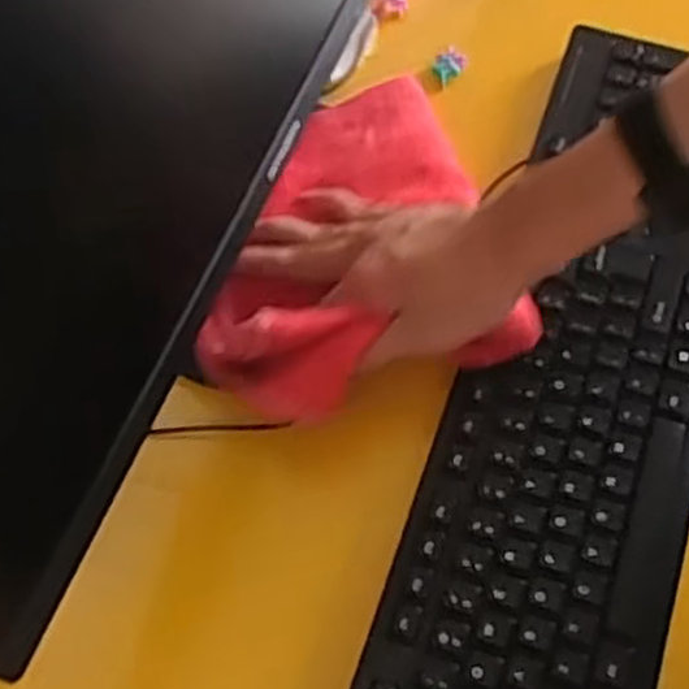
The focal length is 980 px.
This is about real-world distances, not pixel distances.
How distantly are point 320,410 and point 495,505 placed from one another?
0.327ft

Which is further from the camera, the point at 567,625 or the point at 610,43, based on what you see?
the point at 610,43

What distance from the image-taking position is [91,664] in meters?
0.593

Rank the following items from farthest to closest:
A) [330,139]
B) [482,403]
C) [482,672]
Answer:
[330,139] → [482,403] → [482,672]

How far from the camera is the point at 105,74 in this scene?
37.07 inches

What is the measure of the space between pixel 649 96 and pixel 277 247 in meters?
0.209

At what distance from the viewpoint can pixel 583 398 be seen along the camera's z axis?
50.9cm

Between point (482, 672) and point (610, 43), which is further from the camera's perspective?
point (610, 43)

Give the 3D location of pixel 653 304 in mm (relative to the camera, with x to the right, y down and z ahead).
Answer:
(170, -22, 528)

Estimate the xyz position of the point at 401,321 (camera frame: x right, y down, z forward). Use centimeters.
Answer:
(2.8, -1.1, 47.3)

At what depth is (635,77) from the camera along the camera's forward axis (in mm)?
590

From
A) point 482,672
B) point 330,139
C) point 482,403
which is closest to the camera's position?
point 482,672

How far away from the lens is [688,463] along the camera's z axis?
495 millimetres

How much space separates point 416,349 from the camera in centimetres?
47.5

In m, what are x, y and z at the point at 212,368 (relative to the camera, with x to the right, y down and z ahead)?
(-0.065, 0.012, 0.495)

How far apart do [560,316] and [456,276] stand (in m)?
0.091

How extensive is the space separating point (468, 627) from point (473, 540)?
0.137 feet

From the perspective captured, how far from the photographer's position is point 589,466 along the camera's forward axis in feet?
1.616

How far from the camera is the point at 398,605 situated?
0.470 m

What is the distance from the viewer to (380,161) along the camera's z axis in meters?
0.558

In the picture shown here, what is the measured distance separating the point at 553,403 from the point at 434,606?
0.122 meters

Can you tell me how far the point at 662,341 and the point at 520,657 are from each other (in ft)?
0.603

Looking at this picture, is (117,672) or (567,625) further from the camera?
(117,672)
